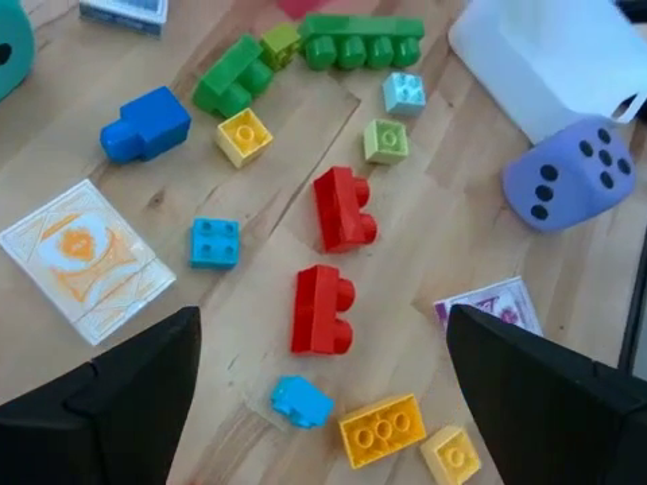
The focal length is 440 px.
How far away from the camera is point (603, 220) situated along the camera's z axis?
51.5cm

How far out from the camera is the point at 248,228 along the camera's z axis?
0.336 m

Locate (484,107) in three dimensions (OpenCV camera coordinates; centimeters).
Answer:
(17.2, -14.6, 48.7)

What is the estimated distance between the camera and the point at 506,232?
448 mm

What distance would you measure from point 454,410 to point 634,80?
0.405m

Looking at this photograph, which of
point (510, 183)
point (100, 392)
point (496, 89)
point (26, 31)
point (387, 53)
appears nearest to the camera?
point (100, 392)

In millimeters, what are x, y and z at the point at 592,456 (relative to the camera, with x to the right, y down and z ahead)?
(39, 31, 66)

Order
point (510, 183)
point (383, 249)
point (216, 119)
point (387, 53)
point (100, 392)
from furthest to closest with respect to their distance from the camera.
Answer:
point (510, 183) → point (387, 53) → point (383, 249) → point (216, 119) → point (100, 392)

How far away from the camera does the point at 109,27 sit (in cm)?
33.4

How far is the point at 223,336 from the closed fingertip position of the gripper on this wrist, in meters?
0.215

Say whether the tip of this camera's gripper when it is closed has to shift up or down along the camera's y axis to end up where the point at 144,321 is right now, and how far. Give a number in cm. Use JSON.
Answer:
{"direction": "down", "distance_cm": 3.3}

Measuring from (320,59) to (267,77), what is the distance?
63 millimetres

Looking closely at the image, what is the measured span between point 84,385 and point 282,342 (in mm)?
265

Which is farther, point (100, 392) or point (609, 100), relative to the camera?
point (609, 100)

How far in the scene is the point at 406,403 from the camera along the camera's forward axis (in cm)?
33.3

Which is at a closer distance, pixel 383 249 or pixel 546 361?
pixel 546 361

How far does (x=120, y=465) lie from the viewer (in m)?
0.064

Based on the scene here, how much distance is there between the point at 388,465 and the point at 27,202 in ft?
1.048

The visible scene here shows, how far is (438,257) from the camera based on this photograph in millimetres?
405

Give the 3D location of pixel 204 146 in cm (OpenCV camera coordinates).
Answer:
(-9.5, -7.6, 34.0)

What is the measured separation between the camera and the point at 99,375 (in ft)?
0.218

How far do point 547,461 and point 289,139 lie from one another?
331mm

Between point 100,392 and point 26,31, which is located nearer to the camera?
point 100,392

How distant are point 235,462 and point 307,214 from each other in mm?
192

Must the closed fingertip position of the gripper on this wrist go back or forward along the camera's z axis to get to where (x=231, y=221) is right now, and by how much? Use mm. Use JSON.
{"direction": "forward", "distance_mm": 201}

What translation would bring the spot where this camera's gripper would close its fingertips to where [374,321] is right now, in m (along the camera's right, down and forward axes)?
(0.039, 0.044, 0.250)

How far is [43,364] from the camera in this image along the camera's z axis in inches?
10.06
